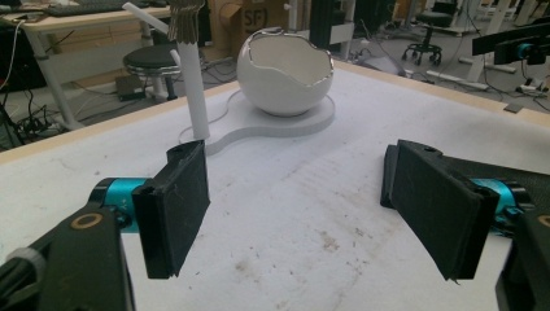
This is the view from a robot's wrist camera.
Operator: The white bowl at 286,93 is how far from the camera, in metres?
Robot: 0.356 m, roughly.
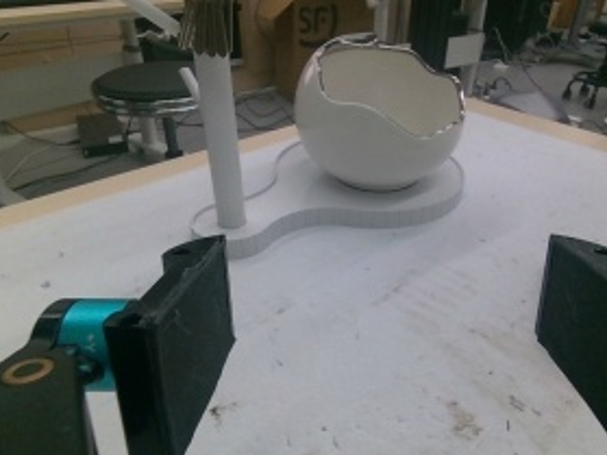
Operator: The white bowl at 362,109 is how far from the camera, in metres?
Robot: 0.320 m, roughly.
